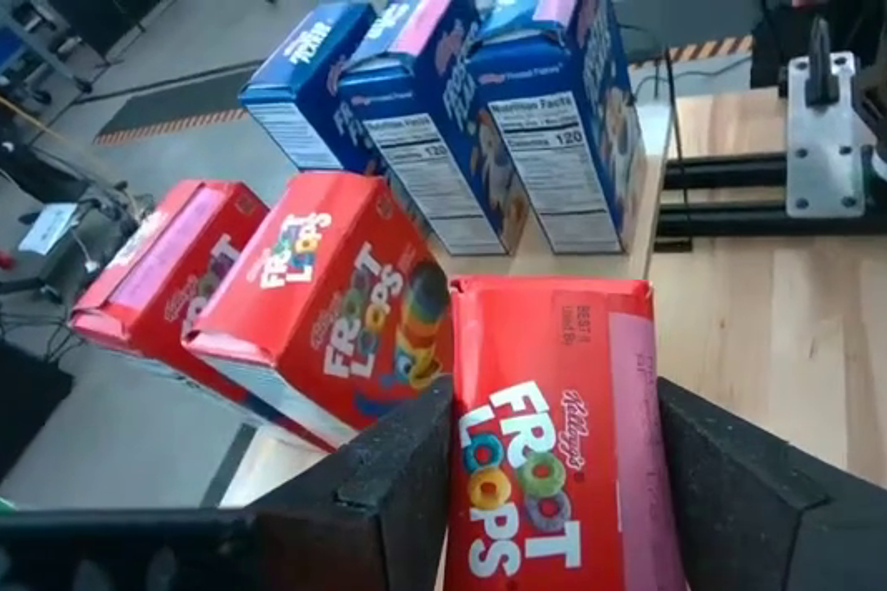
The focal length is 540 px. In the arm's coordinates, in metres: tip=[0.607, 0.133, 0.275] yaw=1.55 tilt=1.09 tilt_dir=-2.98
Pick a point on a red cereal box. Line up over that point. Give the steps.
Red cereal box: pixel (561, 521)
Going straight down, the gripper lands at: (552, 398)
Error right in the picture ≈ 0.003 m
Error up in the picture ≈ -0.028 m
Picture right, in the arm's axes = (cos(yaw), sin(yaw)) = (cos(1.55), sin(1.55)) = (0.021, 1.000)
Picture up, in the arm's axes = (-sin(yaw), cos(yaw)) = (-1.000, 0.021)
Move = error right × picture right + error up × picture up = 0.003 × (0.021, 1.000) + (-0.028) × (-1.000, 0.021) = (0.028, 0.002) m
New position = tip + move = (0.607, 0.133) + (0.028, 0.002) = (0.635, 0.135) m
Length of the move = √(0.028² + 0.002²) = 0.028 m
Lined up already (within 0.02 m)? 0.028 ≥ 0.02, so no
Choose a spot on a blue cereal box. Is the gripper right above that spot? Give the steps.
Blue cereal box: pixel (548, 60)
Going straight down, the gripper lands at: (552, 398)
Error right in the picture ≈ 0.009 m
Error up in the picture ≈ 0.137 m
Picture right, in the arm's axes = (cos(yaw), sin(yaw)) = (cos(1.55), sin(1.55)) = (0.021, 1.000)
Picture up, in the arm's axes = (-sin(yaw), cos(yaw)) = (-1.000, 0.021)
Move = error right × picture right + error up × picture up = 0.009 × (0.021, 1.000) + 0.137 × (-1.000, 0.021) = (-0.137, 0.012) m
New position = tip + move = (0.607, 0.133) + (-0.137, 0.012) = (0.470, 0.145) m
Length of the move = √((-0.137)² + 0.012²) = 0.138 m
Lined up (within 0.02 m)? 0.138 ≥ 0.02, so no
